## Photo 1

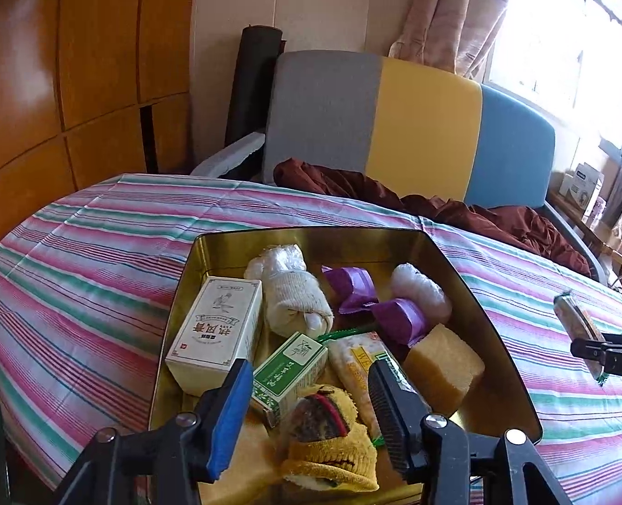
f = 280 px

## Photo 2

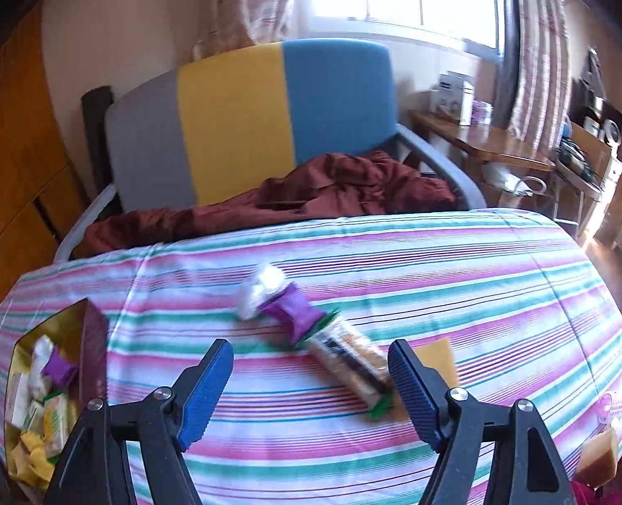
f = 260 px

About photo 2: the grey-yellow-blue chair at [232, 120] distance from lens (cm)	74.2
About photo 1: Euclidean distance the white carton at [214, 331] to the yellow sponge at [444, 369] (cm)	17.8
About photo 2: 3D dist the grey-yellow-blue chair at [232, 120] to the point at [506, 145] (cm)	103.5
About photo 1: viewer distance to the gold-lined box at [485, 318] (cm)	22.1
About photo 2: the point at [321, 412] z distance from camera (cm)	20.4
